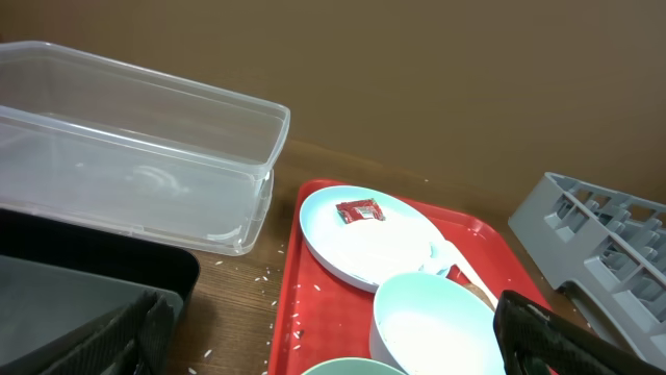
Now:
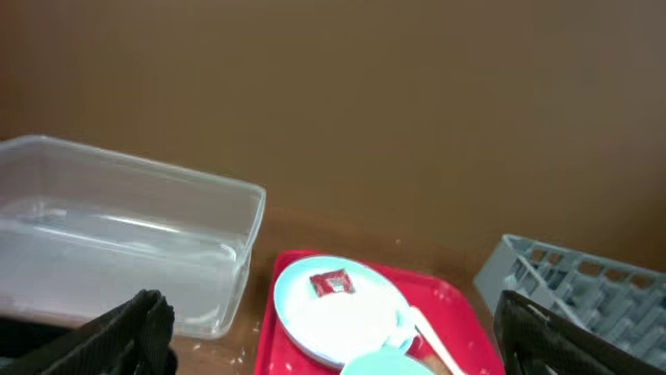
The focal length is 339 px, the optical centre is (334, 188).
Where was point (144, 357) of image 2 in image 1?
on the gripper
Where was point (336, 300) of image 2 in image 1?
[366, 226]
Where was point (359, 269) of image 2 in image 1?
[389, 200]
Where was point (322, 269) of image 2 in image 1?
[349, 198]
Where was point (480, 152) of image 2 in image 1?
[523, 84]
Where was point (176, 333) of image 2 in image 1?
[196, 248]
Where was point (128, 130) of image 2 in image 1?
[140, 52]
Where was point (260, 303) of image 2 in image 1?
[284, 228]
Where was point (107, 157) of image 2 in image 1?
[118, 69]
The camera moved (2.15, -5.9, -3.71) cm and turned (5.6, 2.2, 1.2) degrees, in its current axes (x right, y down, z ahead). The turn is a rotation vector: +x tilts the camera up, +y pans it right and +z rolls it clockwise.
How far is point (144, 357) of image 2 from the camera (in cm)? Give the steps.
Match in image 1: it moves with the camera, so can't triangulate
Estimated depth ≈ 8.3 cm
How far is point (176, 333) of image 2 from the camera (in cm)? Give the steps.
Match in image 1: (196, 248)
Lens distortion: small
With the camera's turn undone = (196, 248) rotated by (-5.6, -2.2, -1.2) degrees = (179, 287)
Disparity in y = 287 - 333 = -46 px
Pixels from centre = 287 - 188 = 99 px
Depth = (focal length * move down - pixels from centre * move ahead) / disparity = (339 * (-5.9) - 99 * (-3.71)) / (-46) = (-2000.1 - (-367.29)) / (-46) = -1632.81 / (-46) = 35.5 cm
